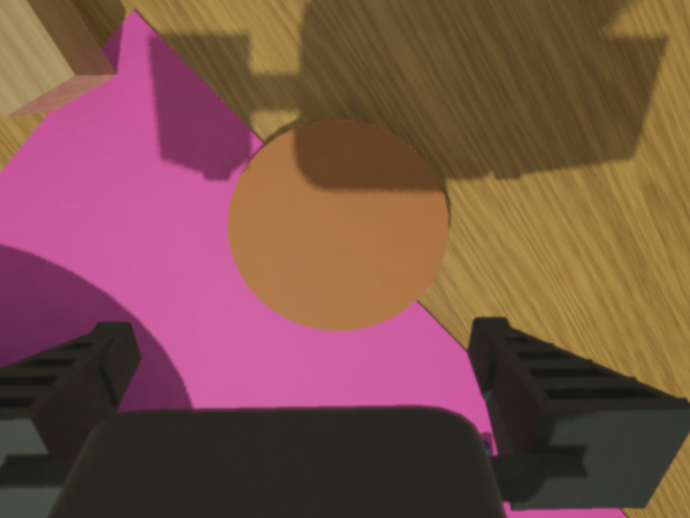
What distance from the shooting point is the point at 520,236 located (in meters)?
0.201

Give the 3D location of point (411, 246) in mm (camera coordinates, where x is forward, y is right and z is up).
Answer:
(197, 28, 5)

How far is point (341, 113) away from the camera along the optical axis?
0.182 metres

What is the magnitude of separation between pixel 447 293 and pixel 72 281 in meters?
0.166

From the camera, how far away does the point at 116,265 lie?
0.668 ft

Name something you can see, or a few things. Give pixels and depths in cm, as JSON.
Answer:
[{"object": "coaster", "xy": [338, 225], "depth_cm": 19.3}, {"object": "block", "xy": [22, 36], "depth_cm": 14.4}]

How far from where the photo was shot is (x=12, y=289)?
20.8 cm

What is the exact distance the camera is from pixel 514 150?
0.187m

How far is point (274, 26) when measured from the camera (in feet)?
0.560

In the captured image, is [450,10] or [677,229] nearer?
[450,10]

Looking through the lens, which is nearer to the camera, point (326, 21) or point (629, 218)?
point (326, 21)

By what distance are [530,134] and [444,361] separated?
108 mm

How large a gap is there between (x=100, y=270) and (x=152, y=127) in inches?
2.67

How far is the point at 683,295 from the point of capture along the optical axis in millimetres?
211

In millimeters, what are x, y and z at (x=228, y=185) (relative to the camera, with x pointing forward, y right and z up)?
(191, -48, 30)

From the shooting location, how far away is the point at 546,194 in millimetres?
194

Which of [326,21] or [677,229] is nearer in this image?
[326,21]

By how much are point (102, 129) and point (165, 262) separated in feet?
0.193
